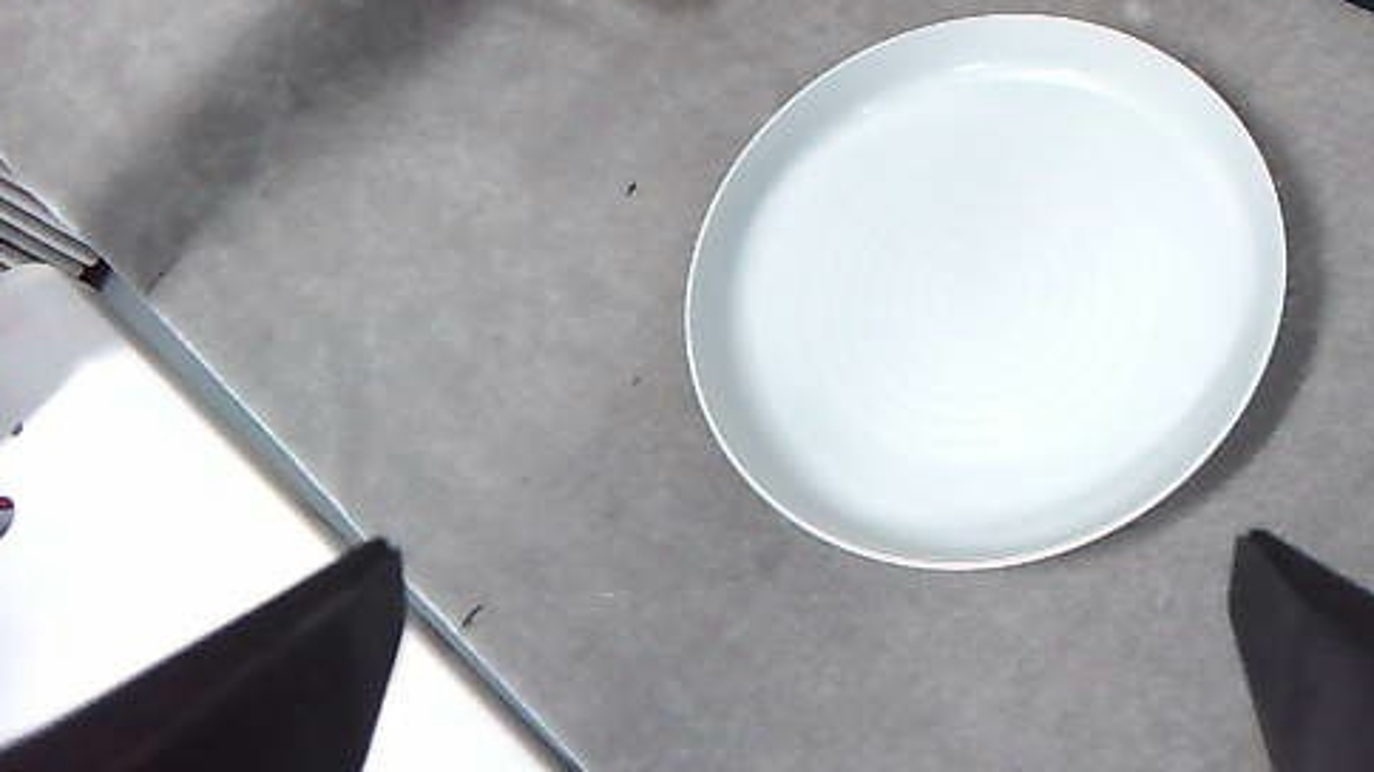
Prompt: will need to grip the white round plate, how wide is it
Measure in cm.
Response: 18

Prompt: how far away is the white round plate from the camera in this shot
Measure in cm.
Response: 40

